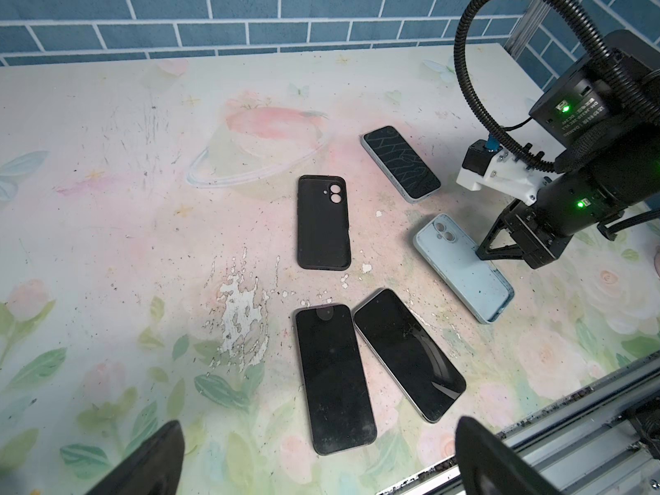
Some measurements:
- Is the surface at (630,165) in excess of 100 millimetres from the lens? (Y/N)
- Y.
- Depth of the surface at (495,317) from the viewer? Tell me briefly.
- Looks like 376 millimetres.
- Which object lies further away from the lens, the surface at (400,336) or the surface at (361,423)? Answer in a sentence.
- I'd go with the surface at (400,336).
